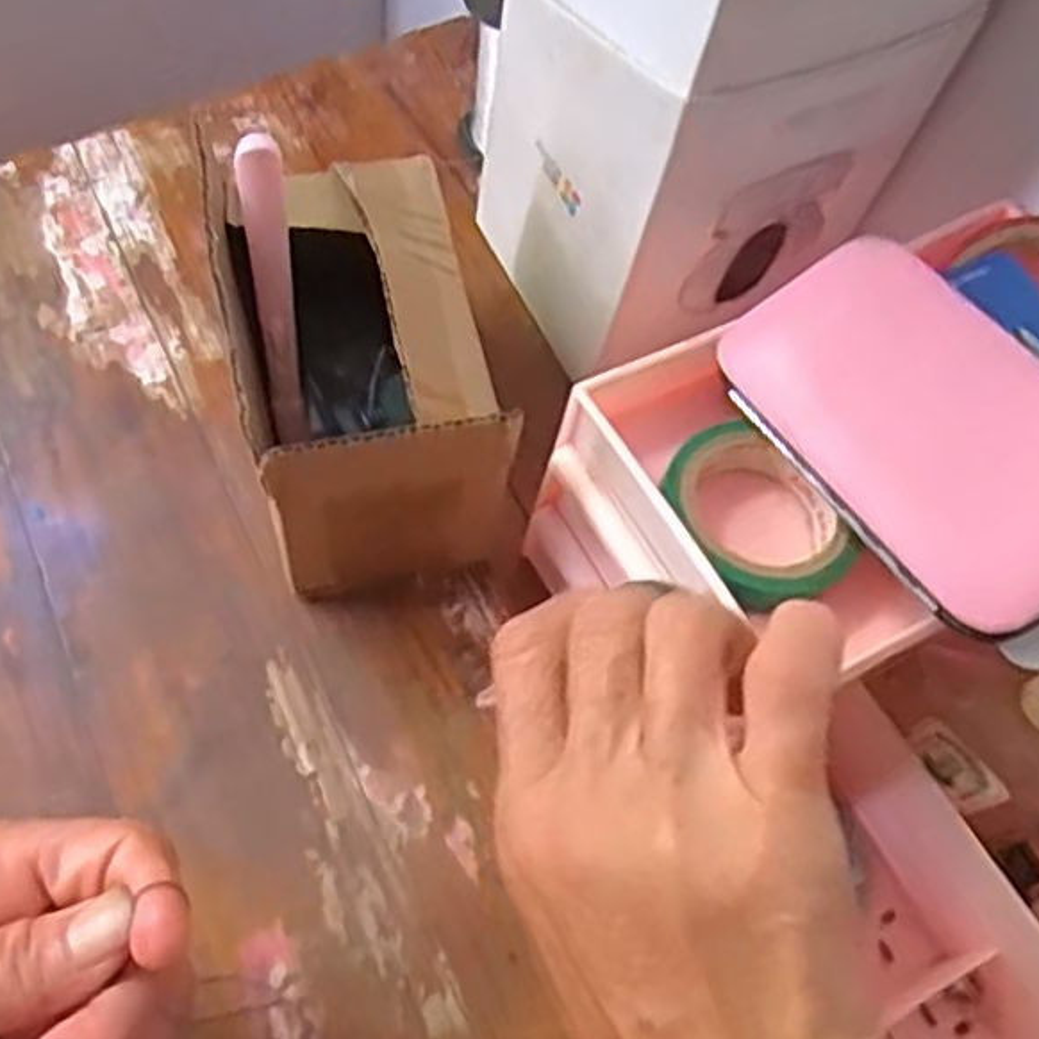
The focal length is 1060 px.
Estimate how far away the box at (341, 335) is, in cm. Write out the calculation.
Edge pixels: (260, 128), (371, 593)
Real size: about 16.7 cm
Apparent size = sqrt((371 - 260)^2 + (593 - 128)^2) = 478 px
Depth = focal length * real size / apparent size = 1060 * 16.7 / 478 = 37.0 cm
